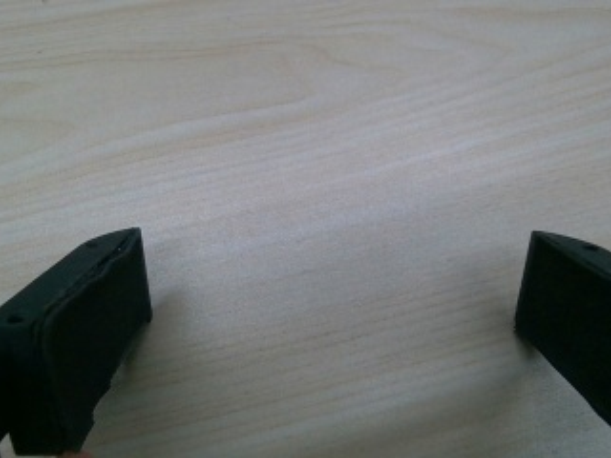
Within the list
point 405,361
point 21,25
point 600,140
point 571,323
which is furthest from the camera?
point 21,25

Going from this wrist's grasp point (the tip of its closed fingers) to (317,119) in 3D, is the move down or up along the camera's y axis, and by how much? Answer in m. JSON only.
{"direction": "up", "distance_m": 0.042}

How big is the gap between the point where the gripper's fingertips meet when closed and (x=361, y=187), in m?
0.02

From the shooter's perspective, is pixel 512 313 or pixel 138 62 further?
pixel 138 62

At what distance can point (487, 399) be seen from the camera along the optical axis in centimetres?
9.4

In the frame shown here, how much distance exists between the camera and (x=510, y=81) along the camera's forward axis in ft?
0.45

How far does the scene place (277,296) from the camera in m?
0.10

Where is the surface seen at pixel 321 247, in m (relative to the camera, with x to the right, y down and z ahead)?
(0.004, 0.005, 0.110)

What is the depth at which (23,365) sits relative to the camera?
0.06m

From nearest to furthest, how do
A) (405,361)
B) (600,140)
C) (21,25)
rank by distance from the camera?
(405,361)
(600,140)
(21,25)

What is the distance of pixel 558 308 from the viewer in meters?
0.08

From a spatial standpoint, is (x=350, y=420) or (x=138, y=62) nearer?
(x=350, y=420)

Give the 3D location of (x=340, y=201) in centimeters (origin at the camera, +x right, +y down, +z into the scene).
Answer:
(1.0, -0.8, 11.6)

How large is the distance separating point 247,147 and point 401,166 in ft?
0.15

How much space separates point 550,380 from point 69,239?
125 millimetres

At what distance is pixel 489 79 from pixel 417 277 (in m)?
0.08

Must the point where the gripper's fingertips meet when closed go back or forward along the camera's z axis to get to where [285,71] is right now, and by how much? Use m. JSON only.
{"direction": "forward", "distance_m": 0.024}

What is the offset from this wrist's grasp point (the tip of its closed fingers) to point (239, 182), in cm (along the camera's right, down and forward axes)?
(-2.6, -2.1, 0.5)

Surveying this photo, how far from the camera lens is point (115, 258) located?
7.6 cm

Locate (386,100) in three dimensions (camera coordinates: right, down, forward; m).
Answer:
(0.026, -0.041, 0.133)

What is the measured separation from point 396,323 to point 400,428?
0.076 feet

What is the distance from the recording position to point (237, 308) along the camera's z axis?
0.10 m

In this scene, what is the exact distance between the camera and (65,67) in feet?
0.45

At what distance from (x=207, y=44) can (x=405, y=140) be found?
7.7cm

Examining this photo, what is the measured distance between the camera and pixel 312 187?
0.12 m

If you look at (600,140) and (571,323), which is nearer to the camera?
(571,323)
